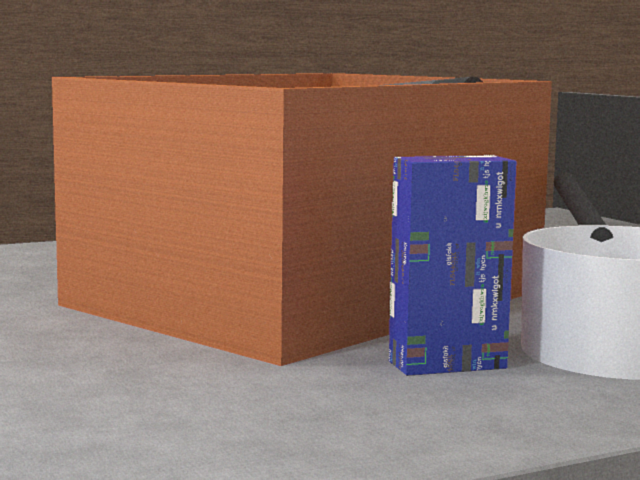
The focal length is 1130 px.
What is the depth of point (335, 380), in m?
0.865
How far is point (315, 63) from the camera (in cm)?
404.6
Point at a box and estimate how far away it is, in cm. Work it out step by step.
Position in the image: (451, 263)
Endpoints: (449, 372), (455, 156)
Apparent span = √((455 − 449)² + (372 − 156)²) = 216 px
Physical span ≈ 17.0 cm
Distance from the camera = focal length × physical span ÷ apparent span = 1130 × 17.0 ÷ 216 = 88.9 cm
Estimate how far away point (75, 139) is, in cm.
104.7
